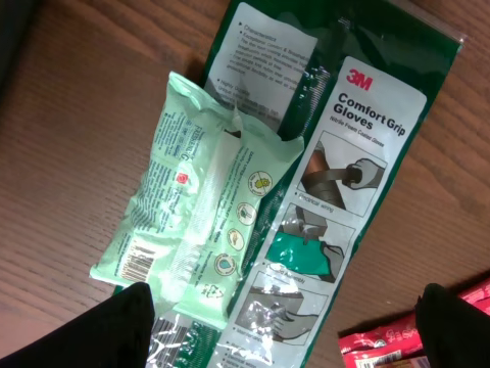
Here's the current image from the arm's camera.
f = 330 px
### So in this shot, is the barcode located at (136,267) right or left of the pale green wipes pack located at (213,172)?
Left

### The pale green wipes pack stays where it is. Does the barcode need to move up or down in the image to get there?
Up

